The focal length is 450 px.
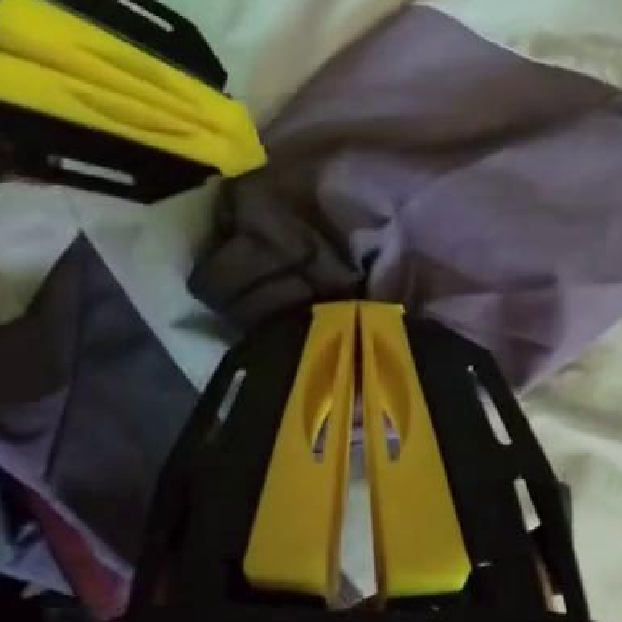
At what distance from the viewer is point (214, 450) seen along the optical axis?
8.0 centimetres

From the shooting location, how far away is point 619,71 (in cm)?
19.7

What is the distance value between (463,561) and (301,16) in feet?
0.833

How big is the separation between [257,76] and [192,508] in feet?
0.689

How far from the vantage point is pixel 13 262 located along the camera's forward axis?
0.231m

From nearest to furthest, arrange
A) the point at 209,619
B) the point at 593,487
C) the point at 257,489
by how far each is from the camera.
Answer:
the point at 209,619
the point at 257,489
the point at 593,487

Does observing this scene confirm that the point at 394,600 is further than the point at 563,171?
No

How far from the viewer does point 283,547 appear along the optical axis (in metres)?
0.064

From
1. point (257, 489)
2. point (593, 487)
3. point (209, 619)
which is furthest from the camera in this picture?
point (593, 487)

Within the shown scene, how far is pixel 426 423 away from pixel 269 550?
0.037m

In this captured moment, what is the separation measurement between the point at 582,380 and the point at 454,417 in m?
0.135

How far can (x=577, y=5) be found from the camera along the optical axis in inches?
8.22

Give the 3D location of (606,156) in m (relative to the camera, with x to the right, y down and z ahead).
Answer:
(0.137, -0.073, 0.178)

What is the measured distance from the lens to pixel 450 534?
0.207 feet

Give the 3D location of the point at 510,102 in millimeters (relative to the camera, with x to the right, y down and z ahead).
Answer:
(94, -101, 191)

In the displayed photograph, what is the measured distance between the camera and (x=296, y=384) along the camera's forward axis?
0.302 feet

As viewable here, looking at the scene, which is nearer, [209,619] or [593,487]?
[209,619]

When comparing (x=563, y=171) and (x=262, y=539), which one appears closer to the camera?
(x=262, y=539)

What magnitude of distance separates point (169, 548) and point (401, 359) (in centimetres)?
5.9

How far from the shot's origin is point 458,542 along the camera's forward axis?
62mm

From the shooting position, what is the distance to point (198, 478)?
0.247 ft

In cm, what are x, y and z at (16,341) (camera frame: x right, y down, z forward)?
(-15.8, 1.6, 21.7)

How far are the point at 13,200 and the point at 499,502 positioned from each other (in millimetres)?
280
